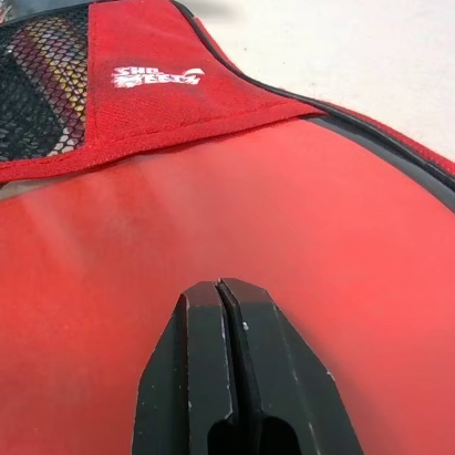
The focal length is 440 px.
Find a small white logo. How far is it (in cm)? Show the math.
Position in the image: (131, 75)
Opposite edges: (112, 77), (198, 77)
Apparent size = 198 − 112 = 86 px
True size ≈ 2.8 cm
Depth = focal length × true size ÷ apparent size = 440 × 2.8 ÷ 86 = 14.3 cm
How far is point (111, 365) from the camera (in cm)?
9.8
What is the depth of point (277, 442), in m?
0.059
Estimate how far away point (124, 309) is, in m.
0.106
